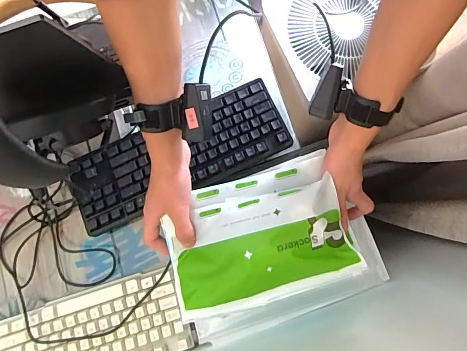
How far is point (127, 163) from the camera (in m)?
0.602
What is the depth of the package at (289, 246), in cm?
47.5
